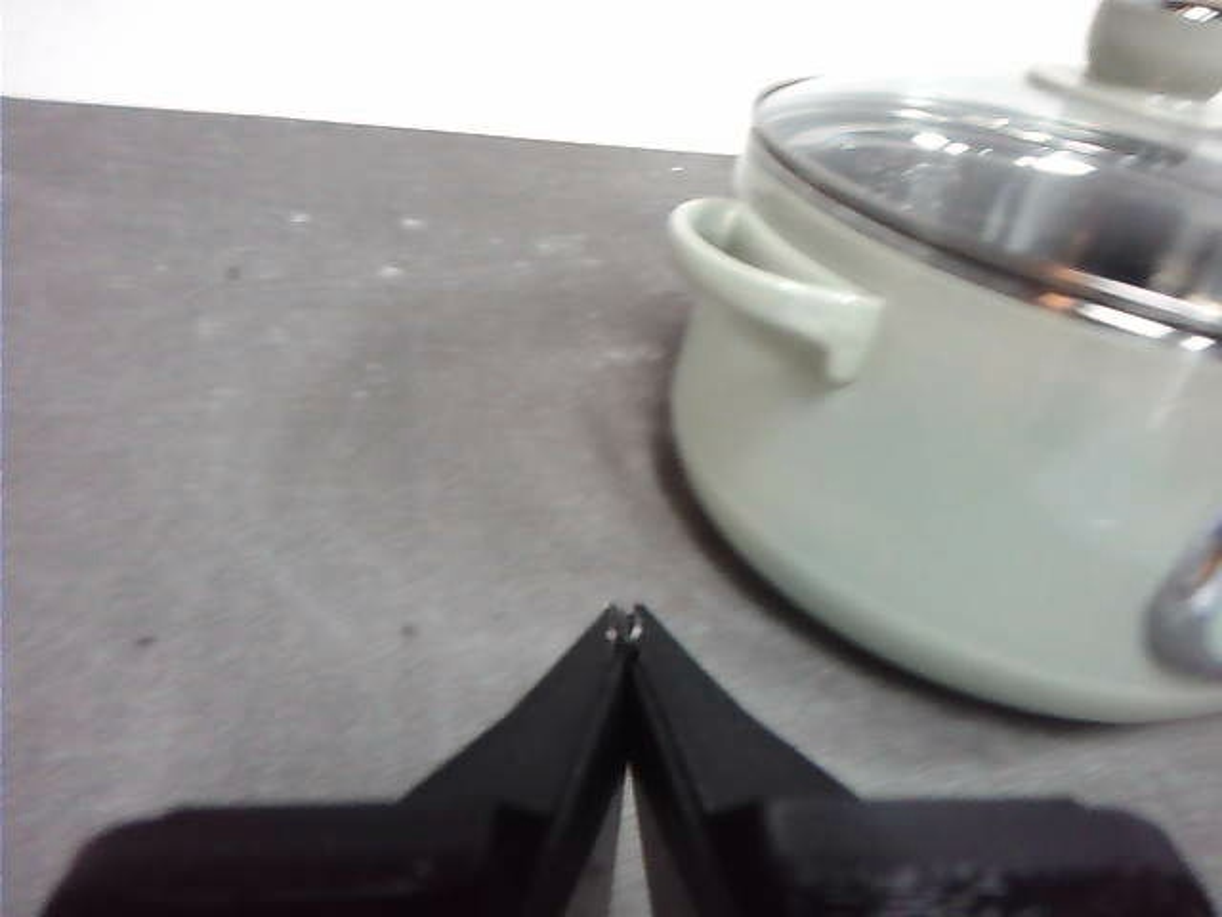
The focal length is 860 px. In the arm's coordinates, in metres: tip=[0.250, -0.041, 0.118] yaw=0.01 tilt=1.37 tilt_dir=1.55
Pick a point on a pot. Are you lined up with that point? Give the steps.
Pot: pixel (957, 478)
Going straight down, the gripper lands: below the image
Gap right in the image ~ 0.090 m
Gap up in the image ~ 0.091 m
Image right, in the arm's axes = (cos(yaw), sin(yaw)) = (cos(0.01), sin(0.01)) = (1.000, 0.010)
Image up, in the arm's axes = (-sin(yaw), cos(yaw)) = (-0.010, 1.000)
Move = gap right * image right + gap up * image up = 0.090 * (1.000, 0.010) + 0.091 * (-0.010, 1.000) = (0.089, 0.092) m
Target = tip + move = (0.250, -0.041) + (0.089, 0.092) = (0.339, 0.051) m
Distance to move = sqrt(0.089**2 + 0.092**2) = 0.128 m
Lined up (within 0.02 m)? 0.128 >= 0.02, so no
